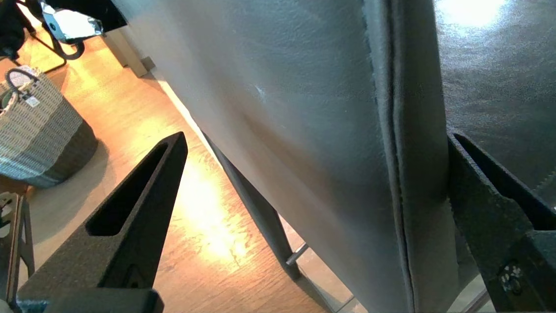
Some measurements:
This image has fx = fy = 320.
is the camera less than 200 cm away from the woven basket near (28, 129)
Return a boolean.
true

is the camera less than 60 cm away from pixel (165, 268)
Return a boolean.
false

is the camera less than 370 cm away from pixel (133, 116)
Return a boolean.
true

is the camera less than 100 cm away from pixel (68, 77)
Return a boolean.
false

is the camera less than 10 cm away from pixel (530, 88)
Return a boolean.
false

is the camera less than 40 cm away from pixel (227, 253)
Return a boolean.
false

